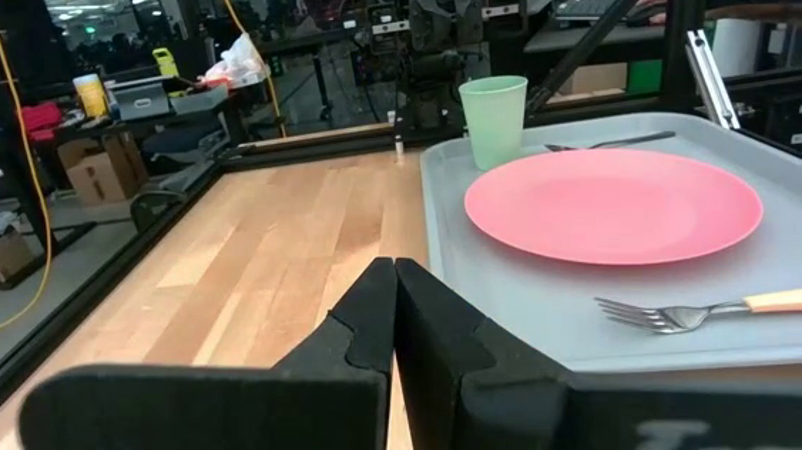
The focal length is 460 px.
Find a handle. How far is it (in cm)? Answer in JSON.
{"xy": [771, 305], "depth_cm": 29.8}
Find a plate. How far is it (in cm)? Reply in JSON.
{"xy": [600, 207], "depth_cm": 45.8}
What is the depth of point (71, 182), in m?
3.483
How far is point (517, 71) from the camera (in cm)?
105.0
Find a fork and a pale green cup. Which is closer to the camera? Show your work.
Fork: at (677, 319), depth ≈ 30.9 cm
Pale green cup: at (493, 96), depth ≈ 54.2 cm
Depths: 30.9 < 54.2
Closer to the camera: fork
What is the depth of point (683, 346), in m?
0.291
